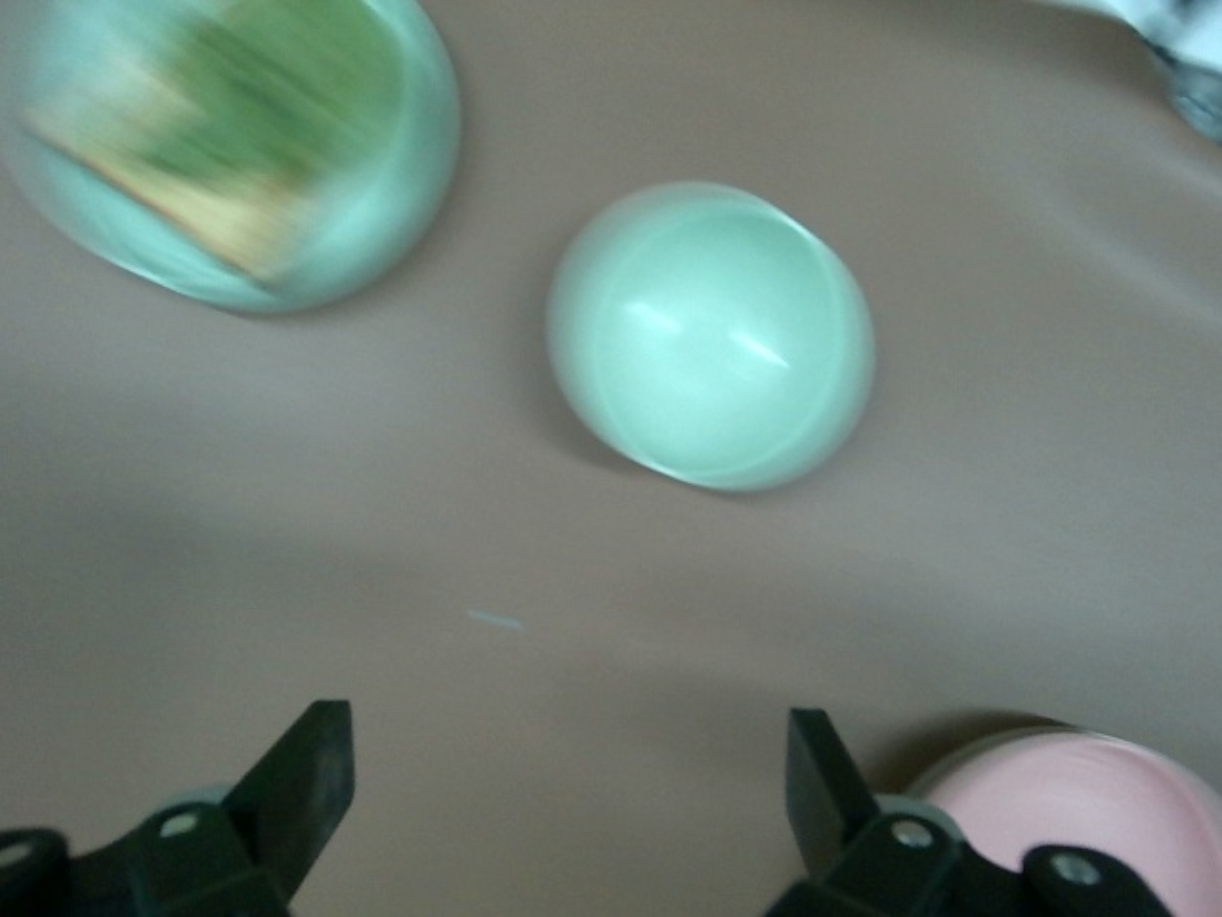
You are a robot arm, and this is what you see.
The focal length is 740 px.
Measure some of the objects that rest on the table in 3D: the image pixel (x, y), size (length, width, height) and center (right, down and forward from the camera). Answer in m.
1. mint green bowl: [701, 333], [0.165, 0.138, 0.038], [0.046, -0.061, 0.376] m

